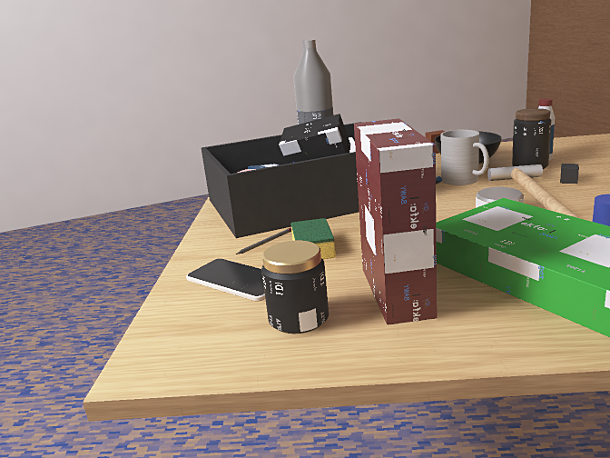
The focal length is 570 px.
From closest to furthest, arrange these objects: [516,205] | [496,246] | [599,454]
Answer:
[496,246], [516,205], [599,454]

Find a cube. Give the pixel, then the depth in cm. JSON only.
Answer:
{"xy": [569, 173], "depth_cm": 116.3}

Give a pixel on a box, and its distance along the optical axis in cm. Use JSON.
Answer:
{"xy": [567, 263], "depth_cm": 71.3}

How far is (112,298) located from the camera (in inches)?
109.63

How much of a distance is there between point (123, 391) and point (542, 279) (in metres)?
0.52

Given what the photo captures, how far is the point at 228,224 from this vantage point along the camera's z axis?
1.11 meters

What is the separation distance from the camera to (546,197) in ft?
3.42

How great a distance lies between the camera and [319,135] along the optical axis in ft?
3.64

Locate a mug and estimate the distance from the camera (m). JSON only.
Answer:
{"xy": [461, 157], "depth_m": 1.203}

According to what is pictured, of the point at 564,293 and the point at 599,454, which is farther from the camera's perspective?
the point at 599,454

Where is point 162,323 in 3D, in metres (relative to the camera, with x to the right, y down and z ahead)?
(-0.196, 0.130, 0.789)

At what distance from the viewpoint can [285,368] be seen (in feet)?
2.18

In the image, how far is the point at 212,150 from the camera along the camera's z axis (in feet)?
4.09

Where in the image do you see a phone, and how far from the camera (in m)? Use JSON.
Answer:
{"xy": [231, 278], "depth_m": 0.883}

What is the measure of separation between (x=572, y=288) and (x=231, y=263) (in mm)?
509

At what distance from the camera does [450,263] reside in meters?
0.86

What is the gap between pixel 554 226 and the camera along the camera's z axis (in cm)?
82.6

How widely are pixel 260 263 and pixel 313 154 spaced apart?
297 mm

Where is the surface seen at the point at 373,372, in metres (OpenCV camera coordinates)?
(0.077, 0.161, 0.642)

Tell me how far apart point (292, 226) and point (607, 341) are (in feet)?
1.69
